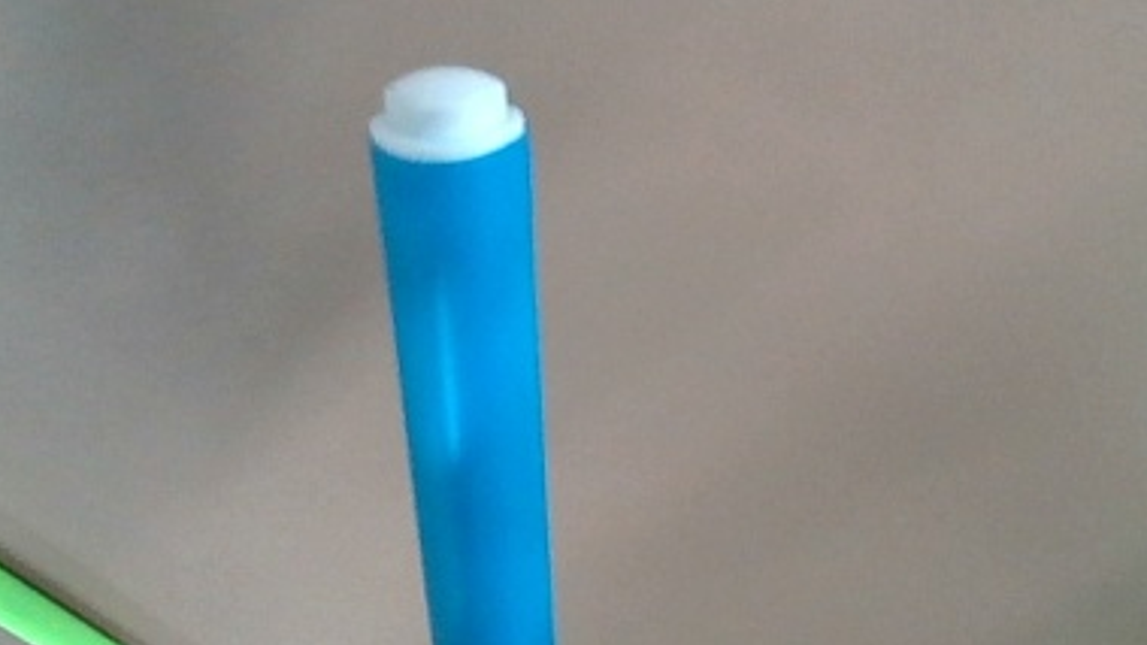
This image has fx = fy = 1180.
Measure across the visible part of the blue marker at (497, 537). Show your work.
Physical span: about 1.4 cm
Opposite edges: (421, 543), (545, 534)
Span in pixels = sqrt((545 - 421)^2 + (543 - 534)^2) = 124 px
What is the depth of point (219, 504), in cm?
39.7
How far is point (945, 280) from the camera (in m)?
0.382
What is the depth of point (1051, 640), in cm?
56.4
